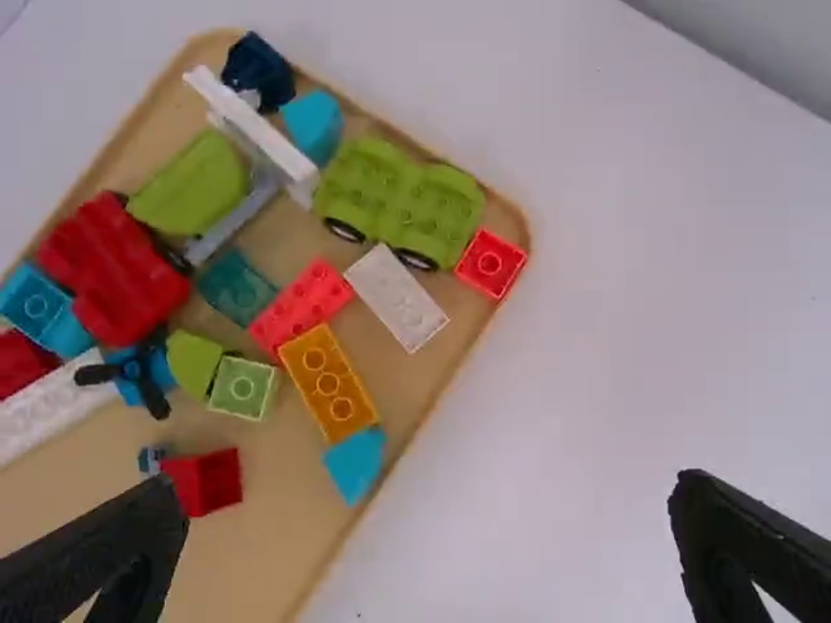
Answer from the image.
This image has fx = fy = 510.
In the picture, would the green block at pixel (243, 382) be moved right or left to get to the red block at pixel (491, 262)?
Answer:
right
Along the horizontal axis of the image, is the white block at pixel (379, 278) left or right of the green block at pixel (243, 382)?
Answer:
right
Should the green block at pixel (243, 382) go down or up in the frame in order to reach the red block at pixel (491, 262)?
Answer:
up
